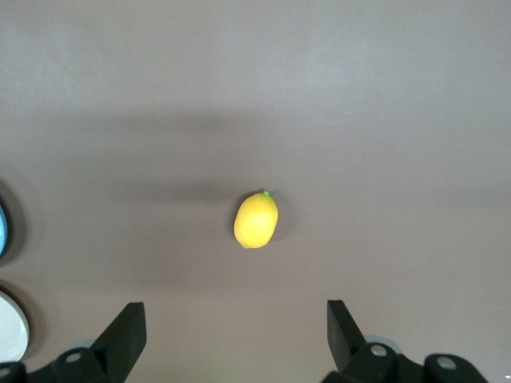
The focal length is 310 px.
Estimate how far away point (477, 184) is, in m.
0.474
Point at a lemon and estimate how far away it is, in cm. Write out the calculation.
Pixel: (255, 221)
Edge pixels: (255, 193), (255, 248)
Span in pixels = 248 - 193 = 55 px
True span ≈ 8.2 cm
Distance from the camera = focal length * true span / span in pixels = 310 * 8.2 / 55 = 46.2 cm
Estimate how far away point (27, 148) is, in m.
0.478
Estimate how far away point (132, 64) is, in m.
0.436
